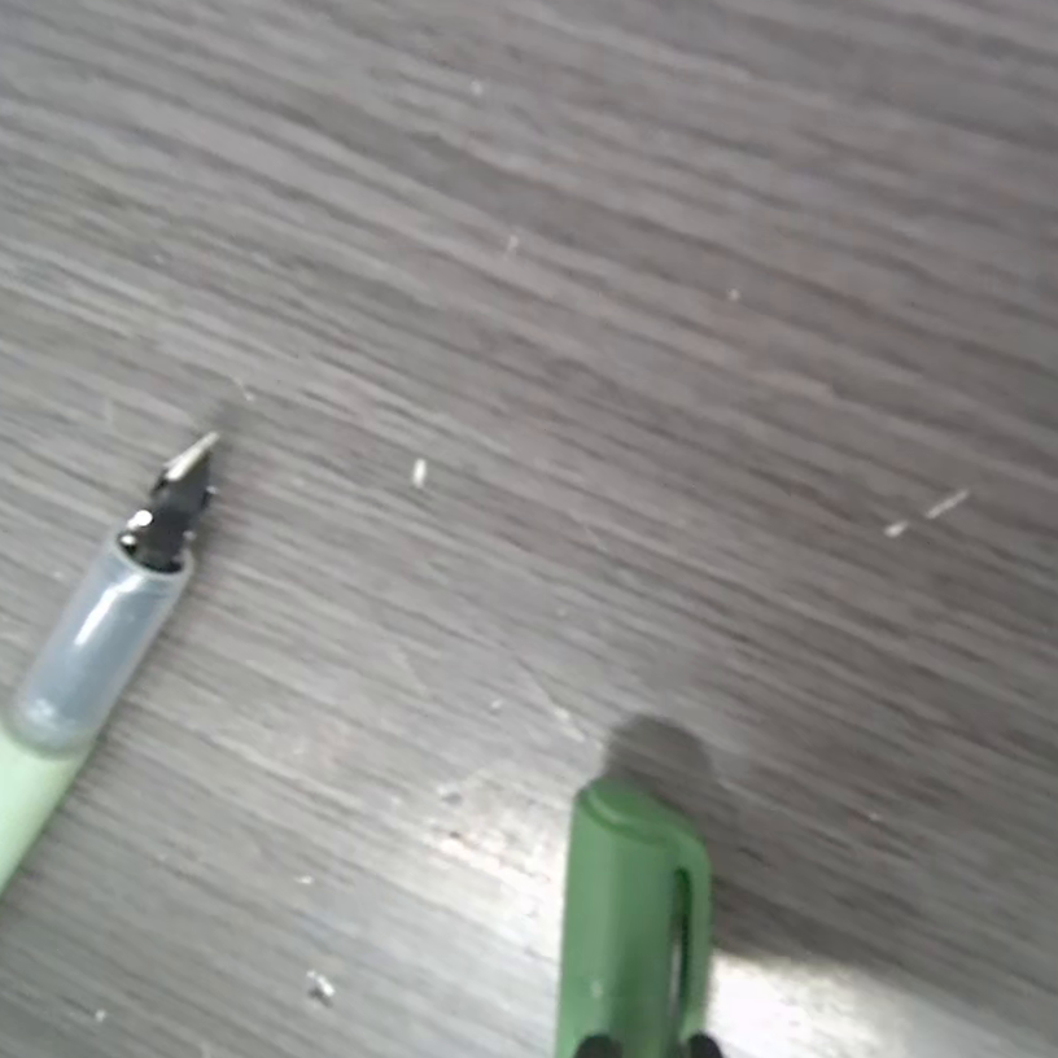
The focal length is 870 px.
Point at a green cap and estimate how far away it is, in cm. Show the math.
Position in the image: (632, 913)
Endpoints: (556, 1013), (704, 1021)
Size in pixels = √((704 - 556)² + (1021 - 1013)²) = 148 px
Physical size ≈ 1.8 cm
Depth = focal length × physical size / size in pixels = 870 × 1.8 / 148 = 10.6 cm
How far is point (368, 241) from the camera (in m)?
0.10
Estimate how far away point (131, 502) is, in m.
0.12
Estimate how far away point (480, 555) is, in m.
0.10
